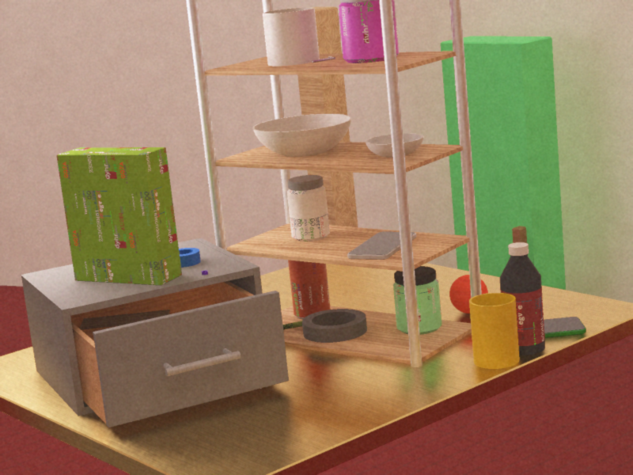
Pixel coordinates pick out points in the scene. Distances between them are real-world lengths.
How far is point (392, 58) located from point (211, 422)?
58.9cm

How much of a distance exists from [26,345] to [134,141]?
91.1 cm

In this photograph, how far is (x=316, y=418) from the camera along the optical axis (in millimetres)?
1855

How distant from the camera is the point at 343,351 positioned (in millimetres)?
2109

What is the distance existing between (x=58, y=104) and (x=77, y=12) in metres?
0.39

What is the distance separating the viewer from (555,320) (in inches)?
84.55

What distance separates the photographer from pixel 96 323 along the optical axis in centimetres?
203.4

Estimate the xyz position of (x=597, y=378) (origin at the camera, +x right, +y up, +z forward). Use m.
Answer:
(0.821, -0.412, 3.809)

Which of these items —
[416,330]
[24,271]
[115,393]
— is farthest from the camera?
[24,271]

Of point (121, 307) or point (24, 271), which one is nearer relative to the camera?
point (121, 307)

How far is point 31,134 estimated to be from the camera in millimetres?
5268

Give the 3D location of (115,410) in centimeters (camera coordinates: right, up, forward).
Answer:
(-28.8, -24.7, 186.5)

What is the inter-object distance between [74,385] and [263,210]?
116.36 inches

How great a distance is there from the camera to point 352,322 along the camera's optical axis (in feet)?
7.12

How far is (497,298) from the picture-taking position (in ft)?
6.62

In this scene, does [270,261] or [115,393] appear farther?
[270,261]

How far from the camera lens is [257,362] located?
6.400 feet
